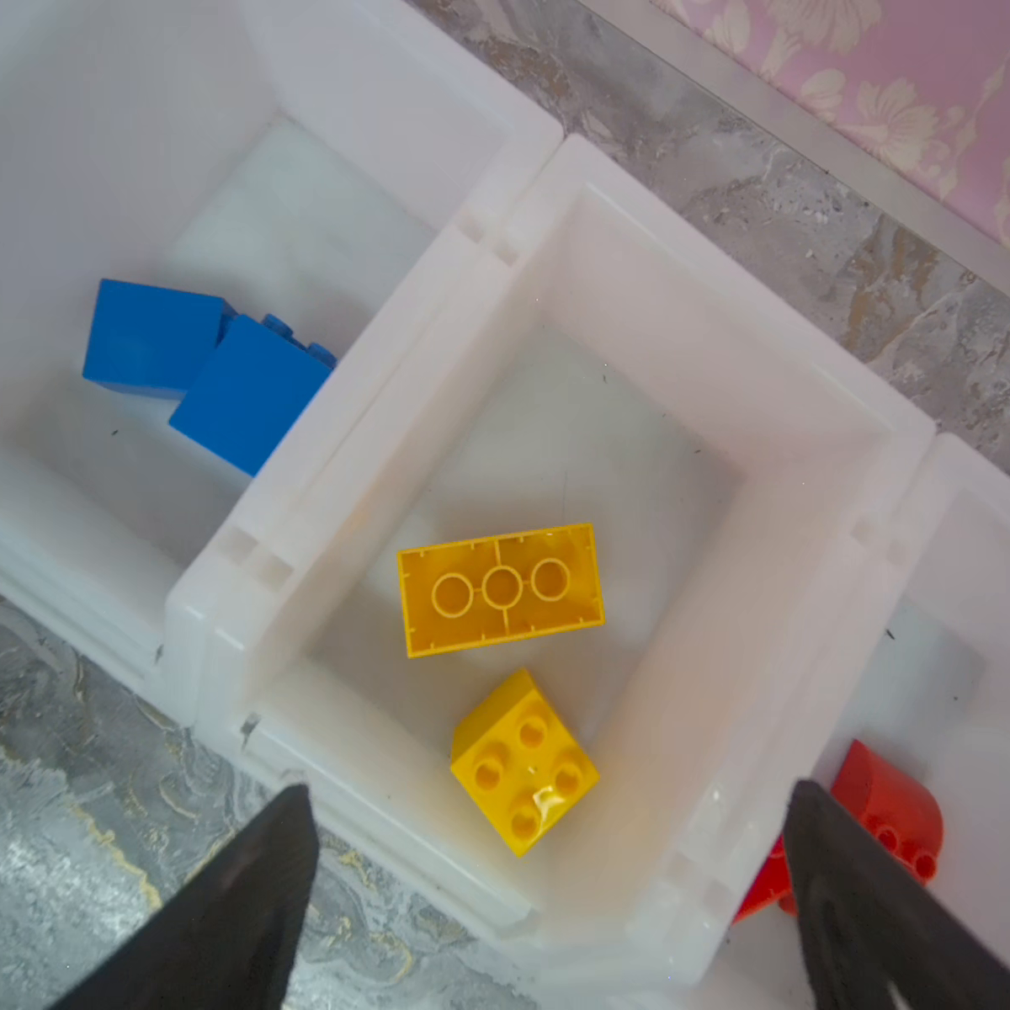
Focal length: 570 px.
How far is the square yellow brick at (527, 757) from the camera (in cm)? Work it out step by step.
Physical size ≈ 3.2 cm
Edges: (472, 799), (567, 728)
Size in pixels = √((567 - 472)² + (799 - 728)²) = 119 px
Depth = focal length × physical size / size in pixels = 570 × 3.2 / 119 = 15.3 cm
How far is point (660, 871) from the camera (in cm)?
12.9
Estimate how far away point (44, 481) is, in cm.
18.5
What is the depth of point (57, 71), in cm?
14.0
